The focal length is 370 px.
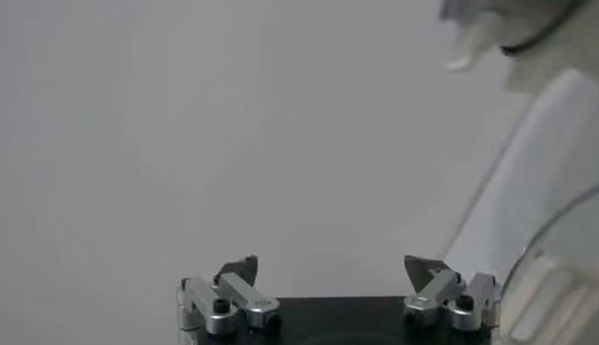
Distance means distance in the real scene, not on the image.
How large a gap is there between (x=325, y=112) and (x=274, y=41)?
14.7 centimetres

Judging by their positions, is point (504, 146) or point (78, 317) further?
point (78, 317)

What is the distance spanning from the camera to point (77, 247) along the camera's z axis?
768 millimetres

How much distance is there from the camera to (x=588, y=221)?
339mm

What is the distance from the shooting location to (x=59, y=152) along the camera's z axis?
73.3 centimetres

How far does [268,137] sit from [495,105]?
15.40 inches

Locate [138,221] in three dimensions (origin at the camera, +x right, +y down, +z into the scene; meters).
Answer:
(-0.320, 0.098, 0.740)

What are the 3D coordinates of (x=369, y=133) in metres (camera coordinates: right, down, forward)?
(0.123, -0.068, 0.635)

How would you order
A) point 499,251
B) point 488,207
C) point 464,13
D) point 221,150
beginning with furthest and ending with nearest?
point 221,150 → point 488,207 → point 499,251 → point 464,13

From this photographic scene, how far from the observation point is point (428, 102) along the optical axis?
0.61m

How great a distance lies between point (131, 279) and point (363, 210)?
49.9 cm

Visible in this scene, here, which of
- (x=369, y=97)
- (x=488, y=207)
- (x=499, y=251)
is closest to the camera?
(x=499, y=251)

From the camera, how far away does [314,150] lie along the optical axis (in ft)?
2.16

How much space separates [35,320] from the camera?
817 millimetres

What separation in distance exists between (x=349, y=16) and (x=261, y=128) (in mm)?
243

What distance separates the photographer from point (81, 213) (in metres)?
0.75

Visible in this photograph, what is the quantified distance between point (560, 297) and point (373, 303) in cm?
20.6

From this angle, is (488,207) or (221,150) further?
(221,150)

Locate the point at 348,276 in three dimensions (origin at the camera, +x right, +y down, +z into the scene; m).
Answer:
(0.093, 0.195, 0.685)

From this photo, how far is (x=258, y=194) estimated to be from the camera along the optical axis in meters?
0.69

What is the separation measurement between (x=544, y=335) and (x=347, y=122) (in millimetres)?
432

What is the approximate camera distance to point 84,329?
80.4cm
